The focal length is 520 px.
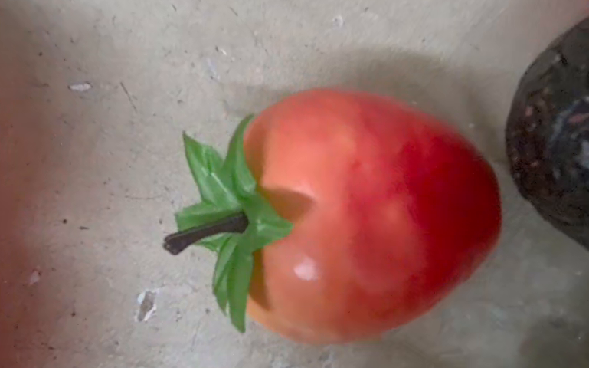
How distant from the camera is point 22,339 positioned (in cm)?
16.4

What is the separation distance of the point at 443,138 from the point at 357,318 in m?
0.046

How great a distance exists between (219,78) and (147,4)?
0.115ft

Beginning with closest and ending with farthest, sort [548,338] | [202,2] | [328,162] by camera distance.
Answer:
1. [328,162]
2. [548,338]
3. [202,2]

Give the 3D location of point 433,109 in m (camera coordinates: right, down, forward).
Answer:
(0.044, -0.021, 0.161)

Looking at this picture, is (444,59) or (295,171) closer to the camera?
(295,171)

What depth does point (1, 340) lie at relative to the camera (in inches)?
6.48

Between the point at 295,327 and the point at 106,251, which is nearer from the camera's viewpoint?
the point at 295,327

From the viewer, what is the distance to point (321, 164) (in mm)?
111

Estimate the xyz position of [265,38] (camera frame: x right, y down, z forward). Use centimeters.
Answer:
(-0.9, -4.4, 17.0)

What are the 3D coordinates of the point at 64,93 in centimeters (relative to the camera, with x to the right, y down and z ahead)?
(-7.6, -2.8, 17.4)

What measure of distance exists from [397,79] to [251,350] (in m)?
0.091

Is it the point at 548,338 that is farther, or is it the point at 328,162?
the point at 548,338

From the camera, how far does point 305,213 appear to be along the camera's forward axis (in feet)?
0.360

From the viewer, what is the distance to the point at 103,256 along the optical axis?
0.165 metres

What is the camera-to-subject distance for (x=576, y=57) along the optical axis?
0.114m

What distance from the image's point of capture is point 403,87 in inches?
6.41

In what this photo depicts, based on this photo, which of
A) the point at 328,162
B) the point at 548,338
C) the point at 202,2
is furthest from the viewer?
the point at 202,2

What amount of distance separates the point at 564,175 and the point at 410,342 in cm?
6.6

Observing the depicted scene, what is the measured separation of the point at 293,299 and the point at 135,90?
94mm

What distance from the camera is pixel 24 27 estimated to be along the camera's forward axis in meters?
0.179

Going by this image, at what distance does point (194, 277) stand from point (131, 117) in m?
0.053

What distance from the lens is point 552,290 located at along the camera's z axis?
0.150 m
